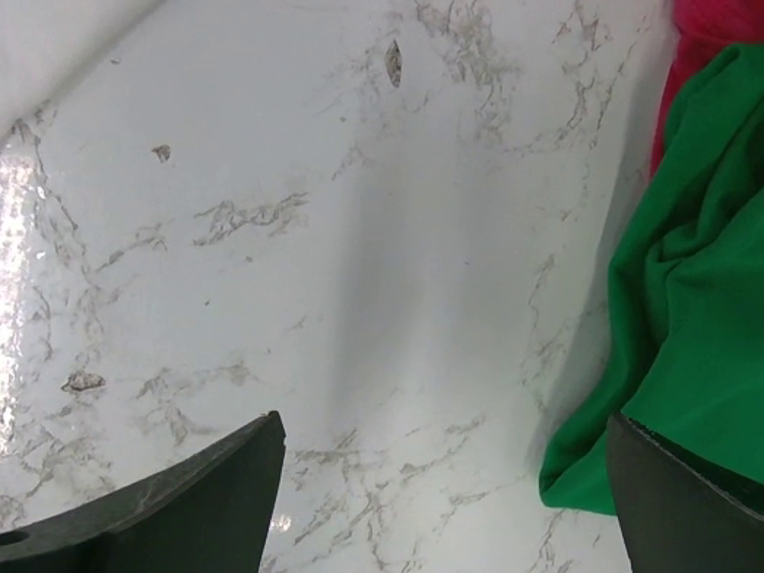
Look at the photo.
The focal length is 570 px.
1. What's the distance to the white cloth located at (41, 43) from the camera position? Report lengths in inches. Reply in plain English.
6.5 inches or so.
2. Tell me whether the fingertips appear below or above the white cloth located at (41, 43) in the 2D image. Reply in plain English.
The fingertips appear below the white cloth located at (41, 43) in the 2D image.
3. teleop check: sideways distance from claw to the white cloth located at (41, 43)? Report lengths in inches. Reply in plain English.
For the white cloth located at (41, 43): 4.6 inches left.
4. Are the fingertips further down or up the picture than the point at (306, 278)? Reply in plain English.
In the picture, the fingertips appear further down.
